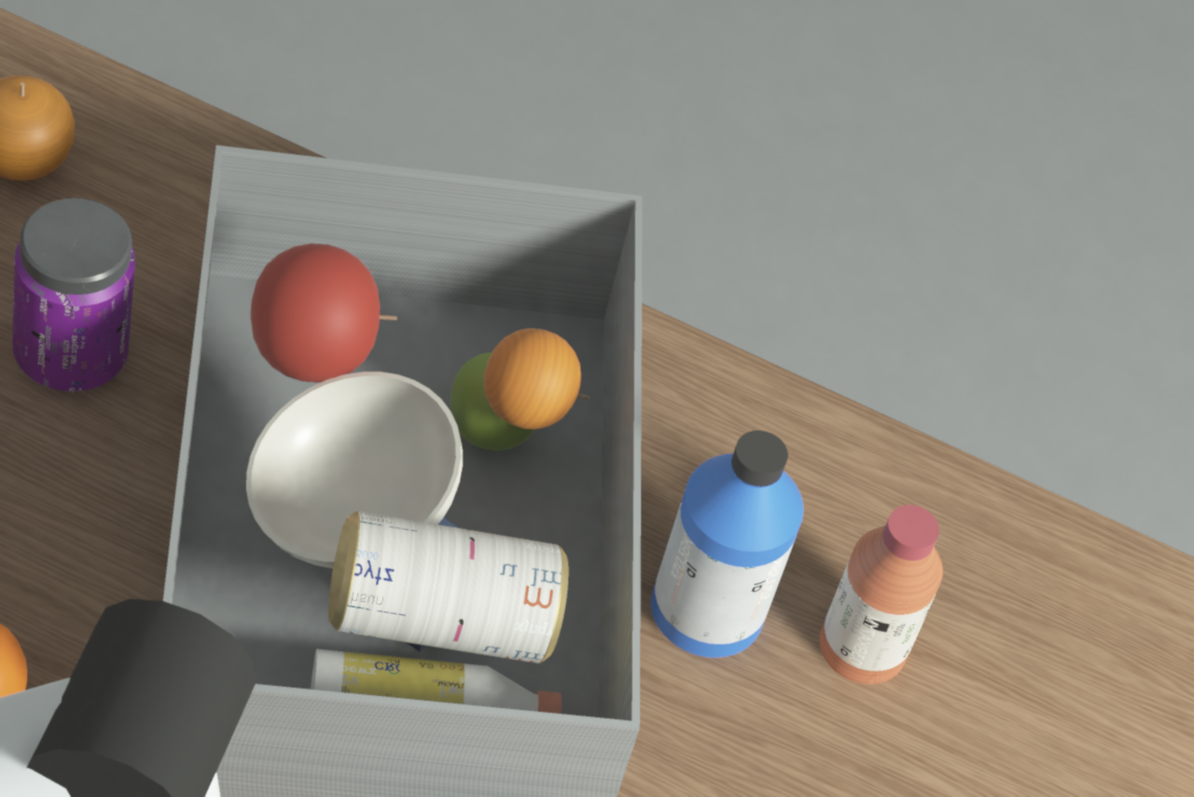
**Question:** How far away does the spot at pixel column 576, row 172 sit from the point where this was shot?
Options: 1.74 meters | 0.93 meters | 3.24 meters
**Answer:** 3.24 meters

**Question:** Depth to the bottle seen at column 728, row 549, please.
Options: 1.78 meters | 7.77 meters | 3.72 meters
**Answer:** 1.78 meters

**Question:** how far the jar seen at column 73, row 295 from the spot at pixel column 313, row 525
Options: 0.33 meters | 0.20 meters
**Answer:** 0.20 meters

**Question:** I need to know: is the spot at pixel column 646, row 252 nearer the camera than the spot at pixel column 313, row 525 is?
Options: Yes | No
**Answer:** No

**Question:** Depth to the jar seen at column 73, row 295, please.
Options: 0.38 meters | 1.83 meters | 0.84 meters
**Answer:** 1.83 meters

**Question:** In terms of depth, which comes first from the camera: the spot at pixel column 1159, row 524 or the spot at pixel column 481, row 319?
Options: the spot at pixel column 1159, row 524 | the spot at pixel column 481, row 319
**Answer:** the spot at pixel column 481, row 319

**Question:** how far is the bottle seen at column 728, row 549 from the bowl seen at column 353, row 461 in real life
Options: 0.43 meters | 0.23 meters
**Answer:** 0.23 meters

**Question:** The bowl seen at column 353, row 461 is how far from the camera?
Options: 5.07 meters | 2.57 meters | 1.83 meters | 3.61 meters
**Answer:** 1.83 meters

